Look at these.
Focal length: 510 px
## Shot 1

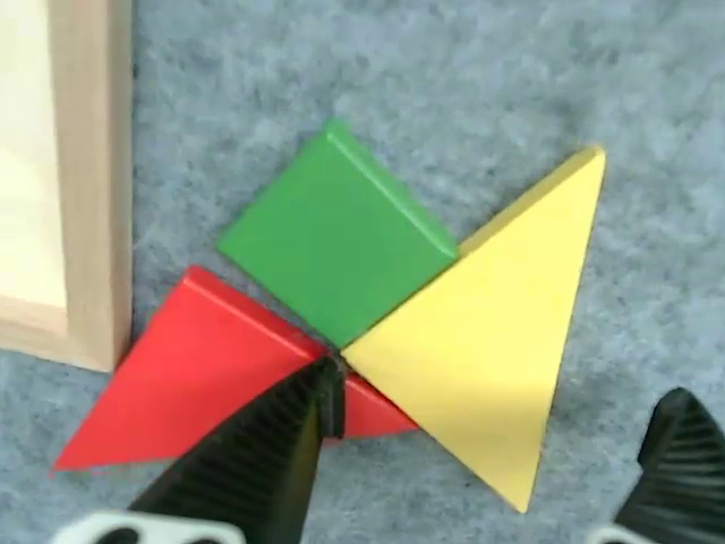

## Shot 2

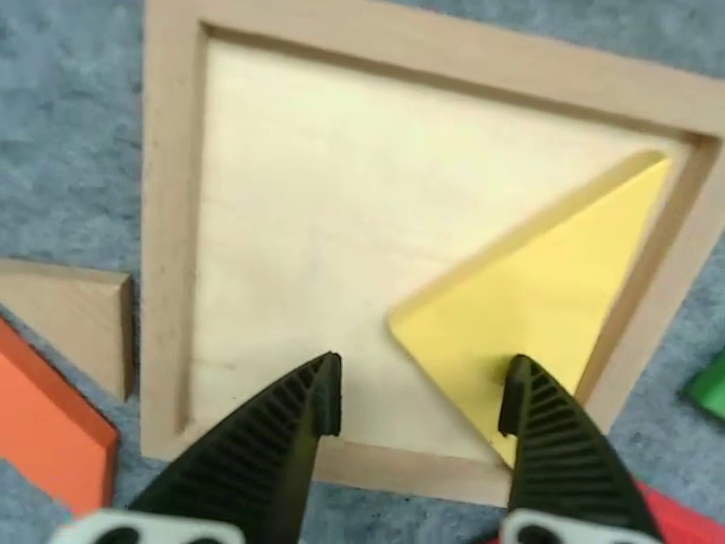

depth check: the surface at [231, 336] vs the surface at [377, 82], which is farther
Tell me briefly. The surface at [231, 336] is the farther one.
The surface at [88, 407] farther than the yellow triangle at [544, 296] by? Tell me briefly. Around 2.4 centimeters deeper.
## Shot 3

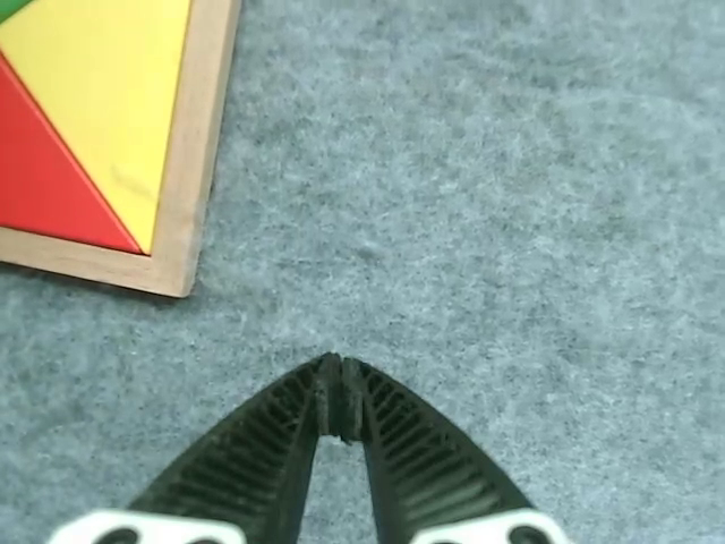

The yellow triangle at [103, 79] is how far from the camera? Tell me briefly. It's about 13.5 centimeters away.
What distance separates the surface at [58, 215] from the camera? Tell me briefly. Depth: 14.0 centimeters.
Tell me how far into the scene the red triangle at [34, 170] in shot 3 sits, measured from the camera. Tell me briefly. Close to 13.8 centimeters.
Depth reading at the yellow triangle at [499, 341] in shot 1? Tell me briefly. Roughly 10.9 centimeters.
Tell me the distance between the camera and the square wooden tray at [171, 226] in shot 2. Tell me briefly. I'd say 10.8 centimeters.
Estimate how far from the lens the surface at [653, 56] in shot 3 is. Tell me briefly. Somewhere near 14.6 centimeters.
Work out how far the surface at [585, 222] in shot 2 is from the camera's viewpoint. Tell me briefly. I'd estimate 10.6 centimeters.
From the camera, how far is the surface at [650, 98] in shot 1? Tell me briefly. About 9.3 centimeters.
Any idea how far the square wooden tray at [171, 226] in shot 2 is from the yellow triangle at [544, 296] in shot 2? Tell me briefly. I get 8.3 centimeters.
